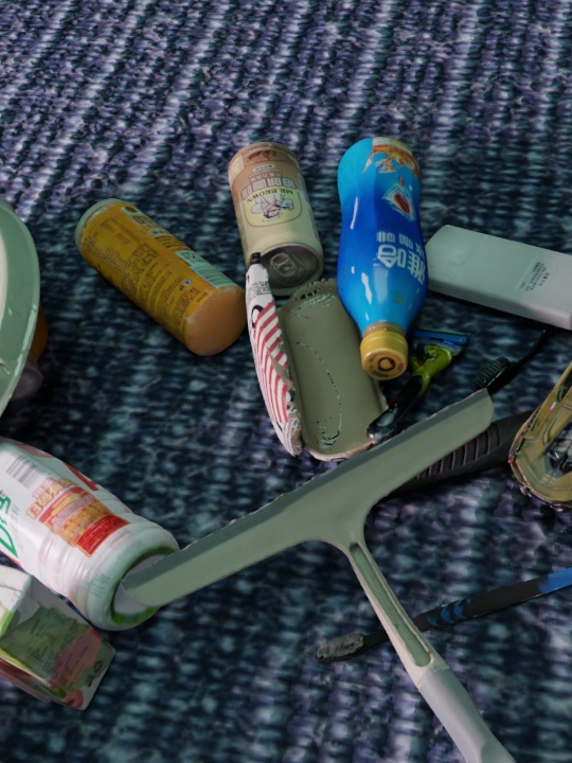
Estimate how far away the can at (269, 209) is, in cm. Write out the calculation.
Edge pixels: (254, 142), (292, 293)
True size ≈ 11.9 cm
Size in the image = √((292 - 254)² + (293 - 142)²) = 156 px
Focal length ≈ 970 px
Depth = focal length · true size / size in the image = 970 · 11.9 / 156 = 74.0 cm
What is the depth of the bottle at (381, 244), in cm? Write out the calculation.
Edge pixels: (383, 136), (381, 380)
True size ≈ 17.3 cm
Size in the image = √((383 - 381)² + (380 - 136)²) = 244 px
Depth = focal length · true size / size in the image = 970 · 17.3 / 244 = 68.8 cm
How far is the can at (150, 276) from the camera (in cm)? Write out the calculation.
Edge pixels: (86, 212), (238, 337)
True size ≈ 14.7 cm
Size in the image = √((238 - 86)² + (337 - 212)²) = 197 px
Depth = focal length · true size / size in the image = 970 · 14.7 / 197 = 72.4 cm
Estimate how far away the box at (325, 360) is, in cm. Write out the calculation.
Edge pixels: (257, 258), (343, 459)
True size ≈ 14.8 cm
Size in the image = √((343 - 257)² + (459 - 258)²) = 219 px
Depth = focal length · true size / size in the image = 970 · 14.8 / 219 = 65.6 cm
